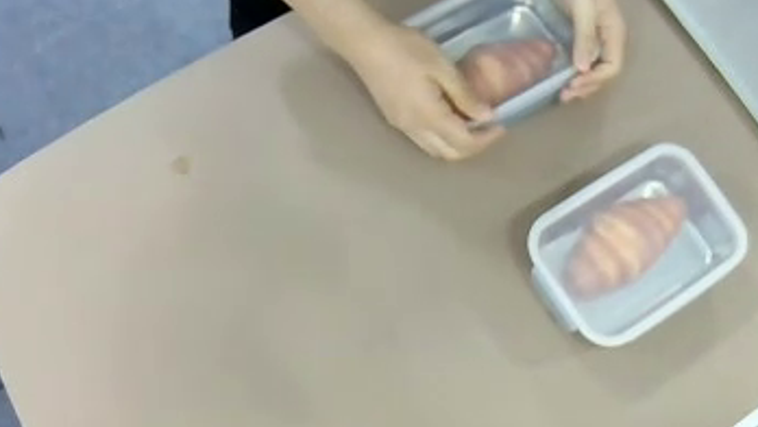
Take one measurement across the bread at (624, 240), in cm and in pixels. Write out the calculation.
Actual span: about 7.1 cm
Edge pixels: (607, 207), (642, 275)
Span in the image = sqrt((642 - 607)^2 + (275 - 207)^2) = 76 px
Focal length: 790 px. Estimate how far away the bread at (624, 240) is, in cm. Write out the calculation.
Distance = focal length * actual span / span in the image = 790 * 7.1 / 76 = 73.8 cm
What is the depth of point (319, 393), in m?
0.709
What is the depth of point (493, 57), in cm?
73.4
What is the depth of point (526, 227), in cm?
74.6
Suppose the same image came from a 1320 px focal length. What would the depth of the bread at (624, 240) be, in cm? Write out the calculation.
Distance = focal length * actual span / span in the image = 1320 * 7.1 / 76 = 123.3 cm
